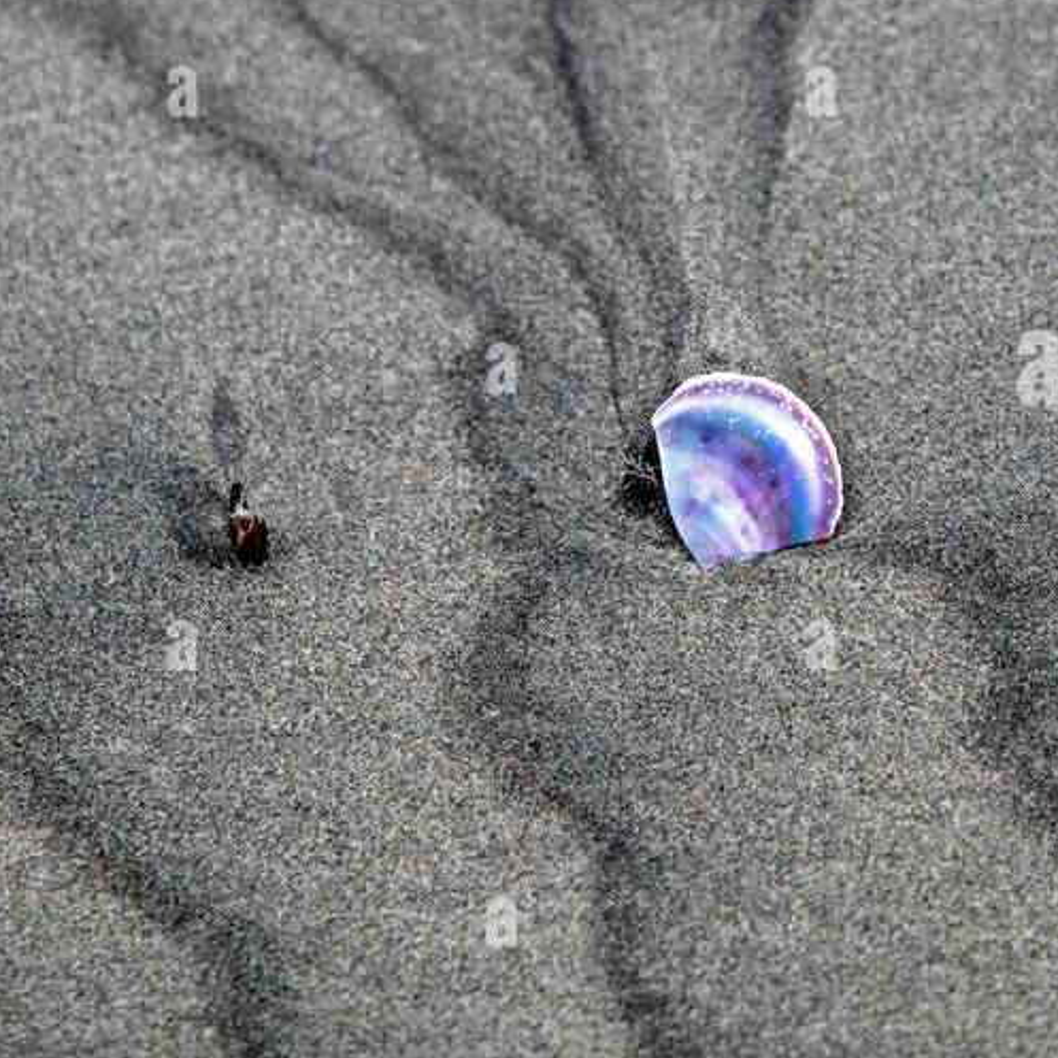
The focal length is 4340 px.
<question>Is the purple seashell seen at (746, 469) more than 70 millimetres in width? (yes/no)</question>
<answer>no</answer>
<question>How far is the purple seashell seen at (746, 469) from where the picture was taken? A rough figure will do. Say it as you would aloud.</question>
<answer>one thousand thirty-five millimetres</answer>
